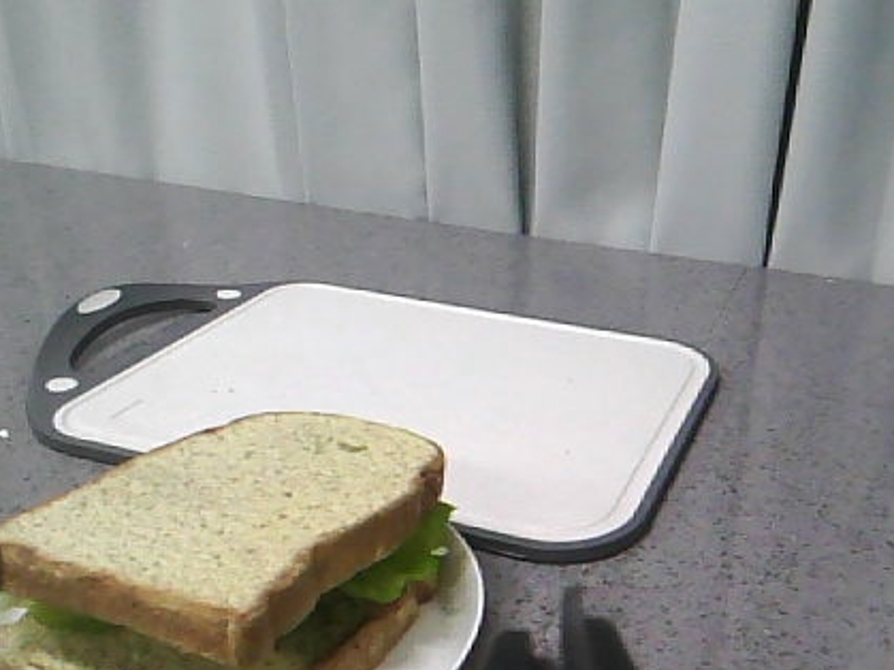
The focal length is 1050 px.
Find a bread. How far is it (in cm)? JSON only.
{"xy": [208, 540], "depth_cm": 33.7}
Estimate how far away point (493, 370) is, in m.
0.60
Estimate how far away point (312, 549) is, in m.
0.33
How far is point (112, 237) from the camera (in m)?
0.81
